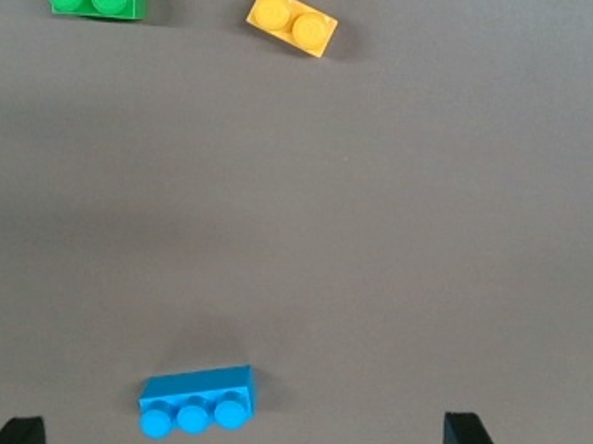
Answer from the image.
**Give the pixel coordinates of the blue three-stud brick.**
(197, 403)

